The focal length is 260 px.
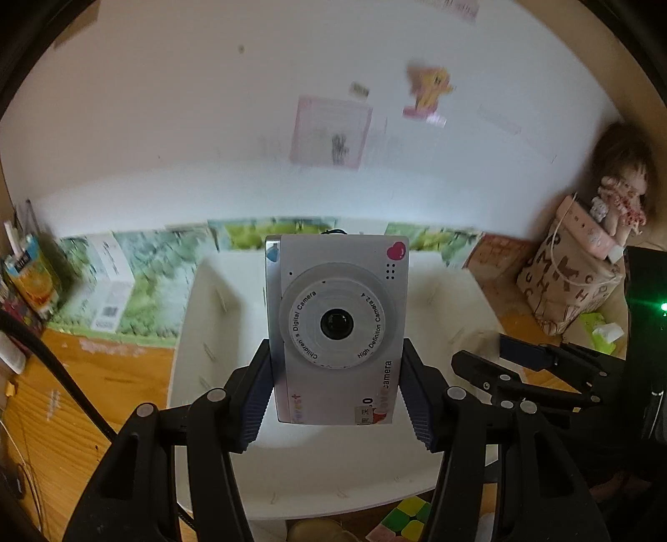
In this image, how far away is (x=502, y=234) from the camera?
34.2 centimetres

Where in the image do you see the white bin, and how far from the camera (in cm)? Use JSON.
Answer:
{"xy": [196, 334], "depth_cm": 21.2}

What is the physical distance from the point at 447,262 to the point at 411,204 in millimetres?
133

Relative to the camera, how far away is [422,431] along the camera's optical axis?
0.069m

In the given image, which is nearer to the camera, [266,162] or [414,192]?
[266,162]

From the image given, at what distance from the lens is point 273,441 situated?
0.678 feet

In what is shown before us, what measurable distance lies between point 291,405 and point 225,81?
0.257m

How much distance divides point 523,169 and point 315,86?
0.291m

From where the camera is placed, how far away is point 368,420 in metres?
0.104

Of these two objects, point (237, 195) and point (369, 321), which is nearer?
point (369, 321)

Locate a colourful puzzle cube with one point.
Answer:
[408,517]

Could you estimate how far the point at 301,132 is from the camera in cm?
21.8

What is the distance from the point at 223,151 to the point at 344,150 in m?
0.123

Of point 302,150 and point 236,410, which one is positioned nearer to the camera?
point 236,410

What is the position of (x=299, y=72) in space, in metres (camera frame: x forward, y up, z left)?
(0.173, 0.185, 0.031)

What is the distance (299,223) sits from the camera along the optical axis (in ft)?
0.956

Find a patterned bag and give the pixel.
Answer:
[567, 283]

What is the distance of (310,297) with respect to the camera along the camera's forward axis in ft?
0.300

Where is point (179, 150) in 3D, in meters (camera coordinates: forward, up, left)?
(0.204, 0.132, 0.159)

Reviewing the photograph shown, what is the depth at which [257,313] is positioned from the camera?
0.308 meters

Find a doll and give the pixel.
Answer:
[621, 196]
